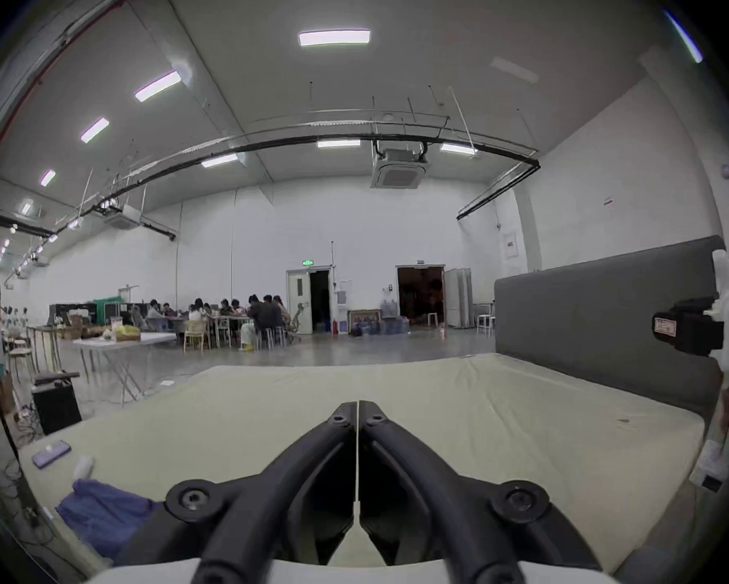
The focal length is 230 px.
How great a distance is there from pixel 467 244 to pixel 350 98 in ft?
19.598

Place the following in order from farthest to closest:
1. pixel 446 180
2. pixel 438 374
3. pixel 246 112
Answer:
pixel 446 180
pixel 246 112
pixel 438 374

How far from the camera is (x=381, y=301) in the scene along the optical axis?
7.327m

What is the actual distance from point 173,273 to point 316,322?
226.71 inches

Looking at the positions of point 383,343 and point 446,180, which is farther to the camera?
point 446,180

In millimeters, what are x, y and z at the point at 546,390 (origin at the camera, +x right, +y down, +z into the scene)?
(731, 382, 694)

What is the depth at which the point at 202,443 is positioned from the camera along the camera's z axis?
0.469 metres

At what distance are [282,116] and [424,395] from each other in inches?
227.32

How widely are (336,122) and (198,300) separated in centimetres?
480.0

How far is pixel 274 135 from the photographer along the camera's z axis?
4828 mm

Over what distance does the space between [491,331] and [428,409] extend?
18.280ft

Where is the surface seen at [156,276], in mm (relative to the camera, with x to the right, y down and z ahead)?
(-7949, -673, 6587)

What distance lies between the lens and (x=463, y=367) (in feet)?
3.929

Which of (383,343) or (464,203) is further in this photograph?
(464,203)

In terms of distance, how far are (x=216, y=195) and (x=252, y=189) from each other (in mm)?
1517

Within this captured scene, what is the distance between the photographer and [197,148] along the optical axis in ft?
10.810

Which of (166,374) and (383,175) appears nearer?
(166,374)

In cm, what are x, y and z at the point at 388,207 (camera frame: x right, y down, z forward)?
(81.7, -285.9, 756.1)

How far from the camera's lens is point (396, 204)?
759.0 cm

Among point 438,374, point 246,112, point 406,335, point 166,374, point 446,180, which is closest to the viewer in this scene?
point 438,374

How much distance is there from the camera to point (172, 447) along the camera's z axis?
0.404 meters

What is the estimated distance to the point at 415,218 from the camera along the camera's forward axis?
762.3 cm

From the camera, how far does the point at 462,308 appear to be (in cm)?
651.9
